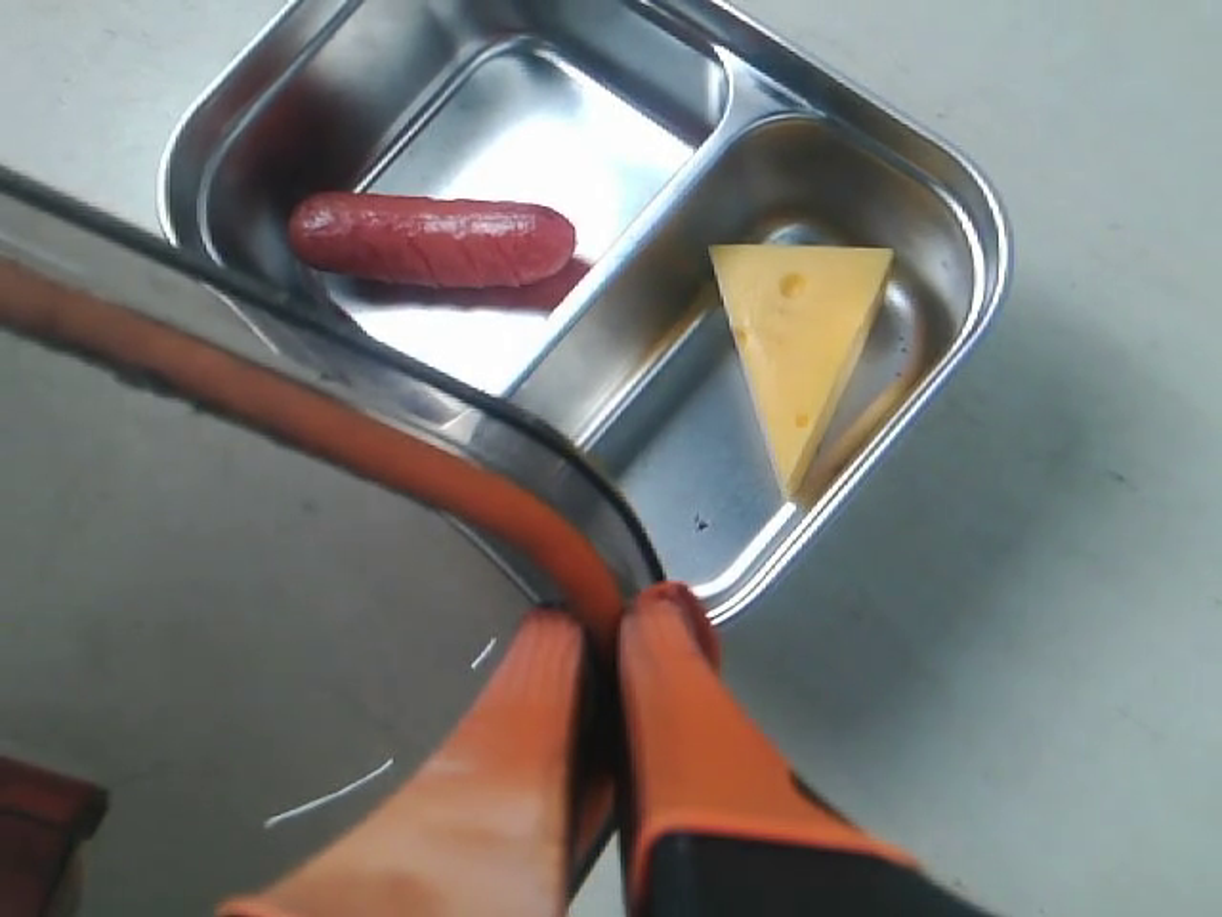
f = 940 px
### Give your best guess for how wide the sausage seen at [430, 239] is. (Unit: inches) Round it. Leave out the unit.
1

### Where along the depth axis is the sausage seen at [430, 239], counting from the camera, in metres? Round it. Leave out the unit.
0.30

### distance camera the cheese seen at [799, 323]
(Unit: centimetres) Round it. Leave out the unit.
26

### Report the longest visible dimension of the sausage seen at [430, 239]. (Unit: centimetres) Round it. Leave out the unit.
9

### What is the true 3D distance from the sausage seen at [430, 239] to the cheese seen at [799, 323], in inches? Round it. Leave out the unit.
5

